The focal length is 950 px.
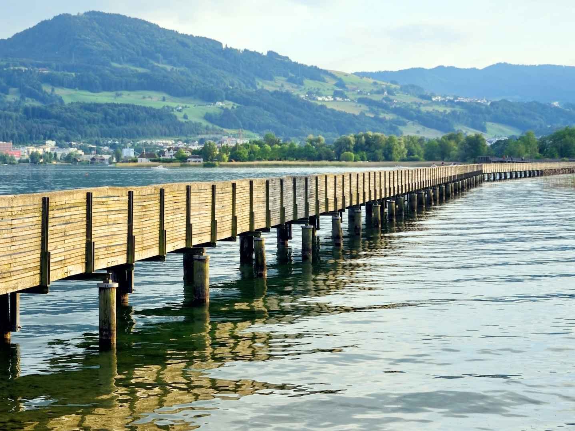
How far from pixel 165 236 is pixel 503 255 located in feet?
62.1

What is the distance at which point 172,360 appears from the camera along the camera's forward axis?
19915 mm

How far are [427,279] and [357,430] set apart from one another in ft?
56.6

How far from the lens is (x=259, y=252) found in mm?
32236

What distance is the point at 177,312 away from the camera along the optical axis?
85.3ft

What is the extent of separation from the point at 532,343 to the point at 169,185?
10.5 meters

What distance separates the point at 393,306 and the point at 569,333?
538 cm

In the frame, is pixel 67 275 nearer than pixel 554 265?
Yes

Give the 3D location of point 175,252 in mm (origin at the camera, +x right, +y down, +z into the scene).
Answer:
(-3113, 1020, 26411)

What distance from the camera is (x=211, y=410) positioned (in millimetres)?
16013

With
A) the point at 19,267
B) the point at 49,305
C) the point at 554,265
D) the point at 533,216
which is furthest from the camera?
the point at 533,216

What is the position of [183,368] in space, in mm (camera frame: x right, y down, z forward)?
(-2111, 3088, 19144)

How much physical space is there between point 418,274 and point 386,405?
17.3 meters

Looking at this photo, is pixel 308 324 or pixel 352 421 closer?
pixel 352 421

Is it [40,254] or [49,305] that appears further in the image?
[49,305]

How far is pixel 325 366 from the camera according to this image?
19.1m

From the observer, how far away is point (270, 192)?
35092 millimetres

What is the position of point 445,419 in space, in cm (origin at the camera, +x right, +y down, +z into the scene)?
(258, 334, 1566)

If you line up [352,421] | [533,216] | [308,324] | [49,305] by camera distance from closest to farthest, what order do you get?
[352,421] < [308,324] < [49,305] < [533,216]

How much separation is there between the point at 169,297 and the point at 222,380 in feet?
37.1

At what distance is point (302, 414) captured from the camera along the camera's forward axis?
51.8ft

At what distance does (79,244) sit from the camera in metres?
20.9

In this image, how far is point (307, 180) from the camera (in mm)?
40520
